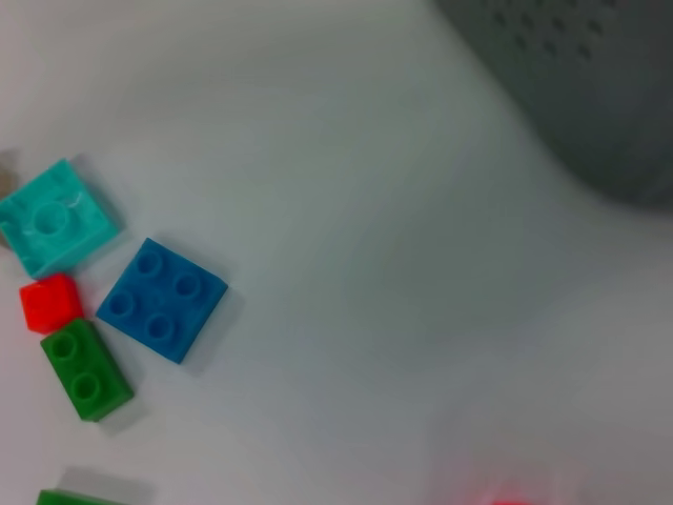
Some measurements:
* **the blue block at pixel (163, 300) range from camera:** 21.1 centimeters
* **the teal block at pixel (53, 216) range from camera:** 22.5 centimeters
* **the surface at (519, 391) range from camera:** 20.2 centimeters
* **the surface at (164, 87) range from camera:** 24.4 centimeters
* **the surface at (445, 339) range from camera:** 20.9 centimeters
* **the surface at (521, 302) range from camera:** 21.0 centimeters
